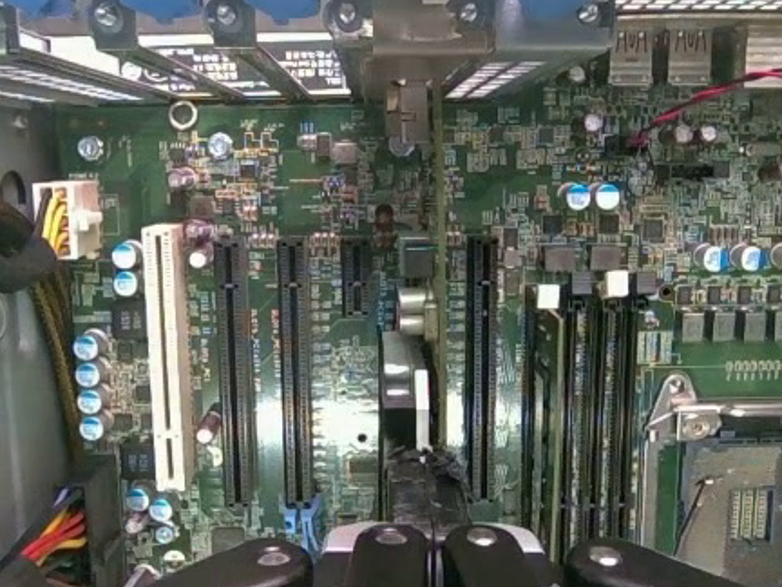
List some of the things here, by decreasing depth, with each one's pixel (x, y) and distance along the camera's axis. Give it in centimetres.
- black PCI slot: [480, 381]; 23.7 cm
- black RAM slot: [621, 316]; 23.3 cm
- blue silver capacitor: [87, 375]; 23.0 cm
- blue silver capacitor: [93, 343]; 22.9 cm
- black PCI slot: [230, 261]; 22.7 cm
- black PCI slot: [355, 252]; 22.6 cm
- black PCI slot: [292, 254]; 22.4 cm
- blue silver capacitor: [578, 198]; 22.4 cm
- white PCI slot: [163, 263]; 22.0 cm
- white power connector: [82, 220]; 21.1 cm

